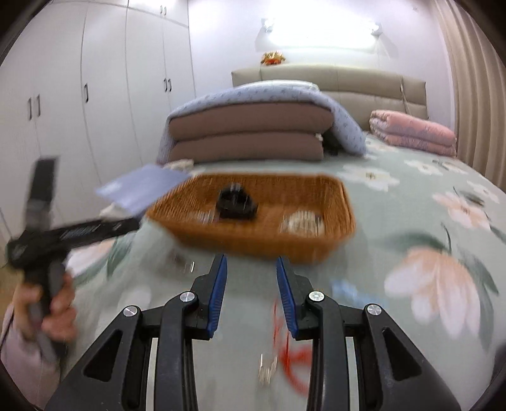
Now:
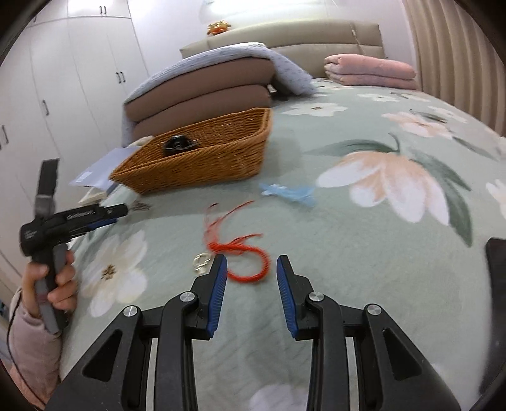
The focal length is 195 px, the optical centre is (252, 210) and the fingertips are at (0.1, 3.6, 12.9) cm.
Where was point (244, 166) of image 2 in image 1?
[315, 256]
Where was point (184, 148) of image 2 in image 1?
[242, 209]
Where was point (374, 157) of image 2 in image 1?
[431, 258]
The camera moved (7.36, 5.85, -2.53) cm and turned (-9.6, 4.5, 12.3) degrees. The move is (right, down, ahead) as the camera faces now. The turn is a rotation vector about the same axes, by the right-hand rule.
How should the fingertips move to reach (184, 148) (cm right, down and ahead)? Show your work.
Match in image 1: (242, 209)
Lens distortion: too large to triangulate
Estimated depth ~ 29.6 cm
Right of the camera ~ -11.3 cm
Down from the camera ~ -10.2 cm
From the fingertips = (right, down, depth) - fingertips = (-11.3, -10.2, 29.6) - (0.1, 3.6, 12.9) = (-11.4, -13.8, 16.7) cm
Would the fingertips close on that exact spot? no
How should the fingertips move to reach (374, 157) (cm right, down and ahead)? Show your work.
Match in image 1: (431, 258)
Lens distortion: too large to triangulate
Estimated depth ~ 23.7 cm
Right of the camera ~ 17.9 cm
Down from the camera ~ -7.8 cm
From the fingertips = (right, down, depth) - fingertips = (17.9, -7.8, 23.7) - (0.1, 3.6, 12.9) = (17.8, -11.4, 10.8) cm
Would the fingertips close on that exact spot? no
